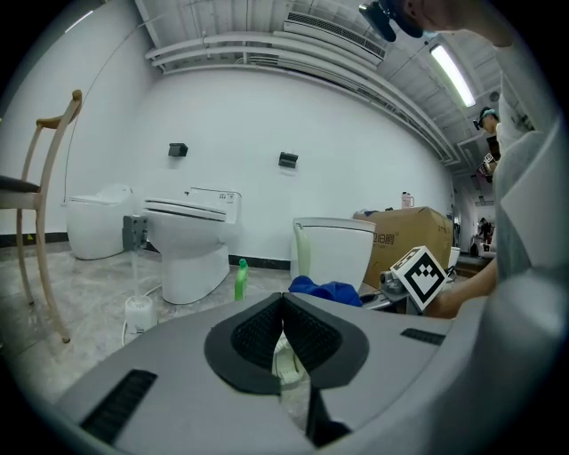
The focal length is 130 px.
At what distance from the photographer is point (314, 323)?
0.067m

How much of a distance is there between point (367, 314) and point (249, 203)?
1.235 meters

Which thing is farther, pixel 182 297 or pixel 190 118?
pixel 190 118

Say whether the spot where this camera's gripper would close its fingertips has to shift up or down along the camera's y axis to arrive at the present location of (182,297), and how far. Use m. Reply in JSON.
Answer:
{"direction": "down", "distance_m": 0.250}

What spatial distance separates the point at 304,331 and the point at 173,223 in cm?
48.7

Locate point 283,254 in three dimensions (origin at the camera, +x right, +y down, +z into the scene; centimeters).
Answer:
(0.6, 24.8, 127.3)

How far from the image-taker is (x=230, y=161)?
116.8cm

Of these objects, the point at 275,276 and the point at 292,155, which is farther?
the point at 292,155

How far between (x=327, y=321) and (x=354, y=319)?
0.051 ft

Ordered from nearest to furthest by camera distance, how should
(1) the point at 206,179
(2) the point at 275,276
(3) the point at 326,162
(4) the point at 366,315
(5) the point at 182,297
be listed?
1. (4) the point at 366,315
2. (5) the point at 182,297
3. (2) the point at 275,276
4. (1) the point at 206,179
5. (3) the point at 326,162

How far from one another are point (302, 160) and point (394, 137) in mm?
1732

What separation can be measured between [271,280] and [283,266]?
0.312 metres

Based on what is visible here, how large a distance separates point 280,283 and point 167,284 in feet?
2.320

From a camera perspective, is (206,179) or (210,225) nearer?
(210,225)

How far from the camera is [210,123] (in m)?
1.109

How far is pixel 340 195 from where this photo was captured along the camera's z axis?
135.1cm

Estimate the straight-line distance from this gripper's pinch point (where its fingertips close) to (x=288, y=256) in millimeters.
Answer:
1191

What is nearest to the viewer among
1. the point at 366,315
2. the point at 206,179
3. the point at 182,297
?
the point at 366,315

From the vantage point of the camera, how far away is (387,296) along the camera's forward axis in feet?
0.524

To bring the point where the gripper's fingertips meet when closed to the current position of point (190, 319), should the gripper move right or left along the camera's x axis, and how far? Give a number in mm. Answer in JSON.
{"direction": "left", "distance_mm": 59}

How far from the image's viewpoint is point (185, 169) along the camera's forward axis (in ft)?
3.589

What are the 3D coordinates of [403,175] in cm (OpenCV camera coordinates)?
(178.8, -79.3, 151.9)

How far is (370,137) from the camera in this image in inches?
55.56

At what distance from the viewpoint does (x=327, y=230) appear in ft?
1.991

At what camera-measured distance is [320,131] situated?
1.298 meters

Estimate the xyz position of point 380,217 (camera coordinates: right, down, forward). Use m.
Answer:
(0.831, -0.098, 0.985)

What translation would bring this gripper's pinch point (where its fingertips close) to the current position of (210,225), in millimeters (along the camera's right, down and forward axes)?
(-307, -68, 407)
